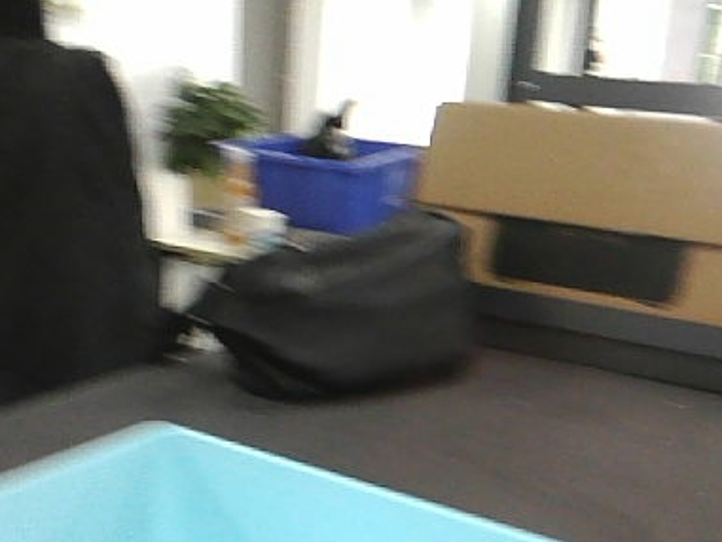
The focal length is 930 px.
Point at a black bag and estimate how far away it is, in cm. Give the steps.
Location: (362, 313)
Opposite edges: (229, 351), (463, 279)
Apparent size = sqrt((463 - 229)^2 + (351 - 279)^2) = 245 px
Physical size: about 24.6 cm
Distance = focal length * physical size / apparent size = 930 * 24.6 / 245 = 93.4 cm
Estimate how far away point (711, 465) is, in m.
0.85
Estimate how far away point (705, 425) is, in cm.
95.6
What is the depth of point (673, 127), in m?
1.22
